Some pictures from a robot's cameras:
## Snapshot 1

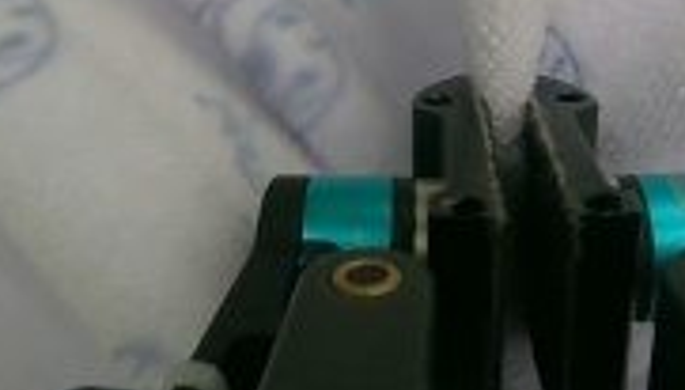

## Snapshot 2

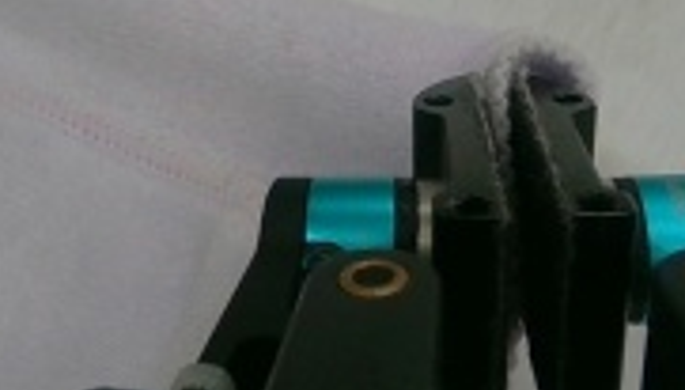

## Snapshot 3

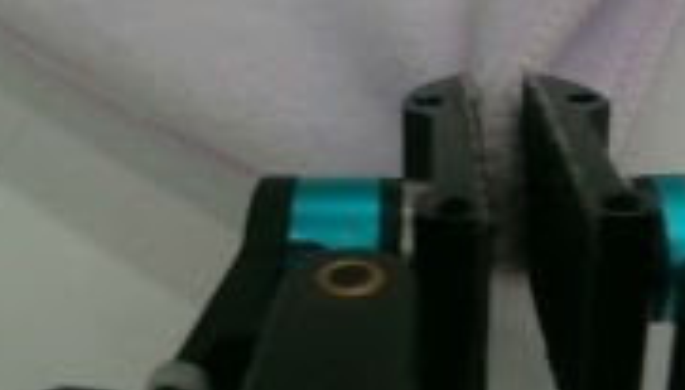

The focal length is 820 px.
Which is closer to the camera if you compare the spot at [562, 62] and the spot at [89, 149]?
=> the spot at [562, 62]
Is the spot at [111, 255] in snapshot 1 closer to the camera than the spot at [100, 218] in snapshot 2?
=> yes
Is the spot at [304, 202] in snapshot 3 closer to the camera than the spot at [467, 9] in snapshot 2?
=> yes
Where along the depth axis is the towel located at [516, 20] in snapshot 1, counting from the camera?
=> about 0.097 m
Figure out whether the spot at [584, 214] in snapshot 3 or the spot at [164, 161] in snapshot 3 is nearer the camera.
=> the spot at [584, 214] in snapshot 3
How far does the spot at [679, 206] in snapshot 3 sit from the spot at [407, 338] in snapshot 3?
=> about 0.033 m
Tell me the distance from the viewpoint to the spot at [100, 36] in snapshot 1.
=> about 0.108 m
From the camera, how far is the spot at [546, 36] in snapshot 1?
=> about 0.104 m
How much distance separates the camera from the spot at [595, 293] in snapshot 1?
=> about 0.076 m
